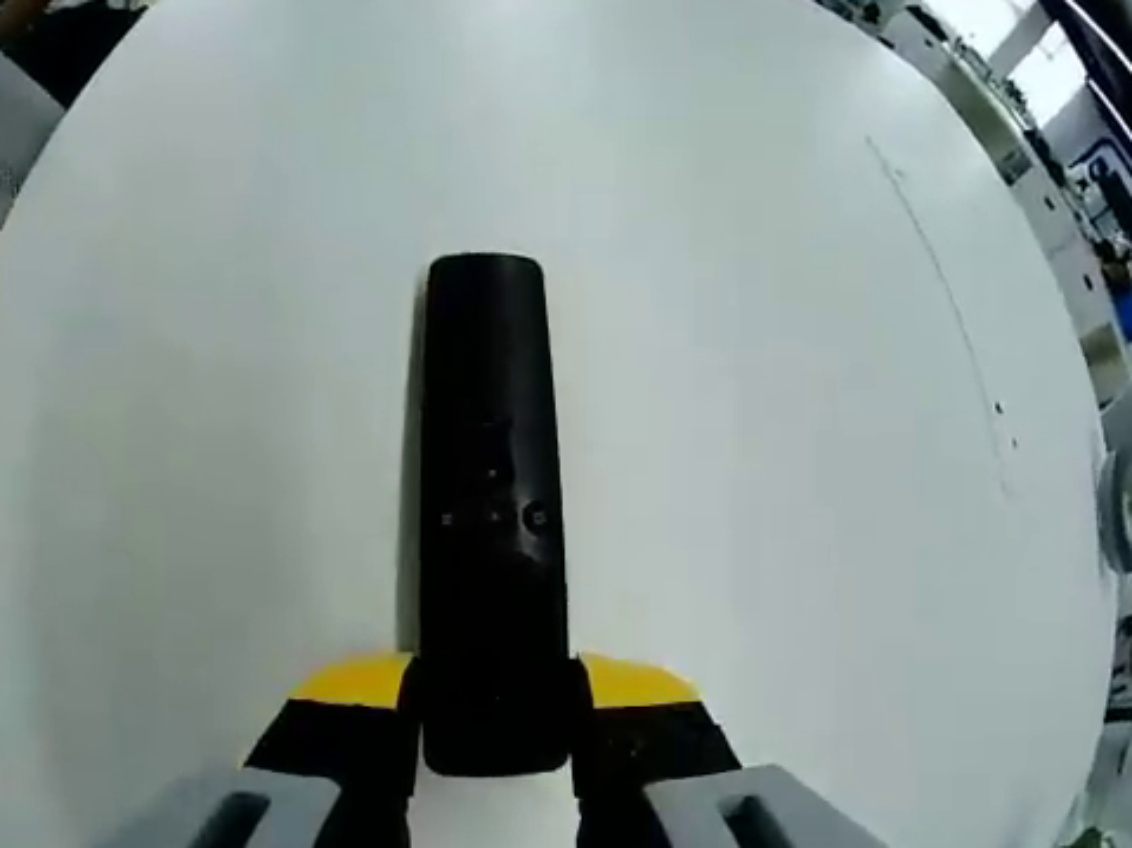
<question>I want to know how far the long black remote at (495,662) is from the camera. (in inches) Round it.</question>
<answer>roughly 4 in</answer>
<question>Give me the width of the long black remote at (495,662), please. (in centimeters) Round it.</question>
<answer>roughly 4 cm</answer>
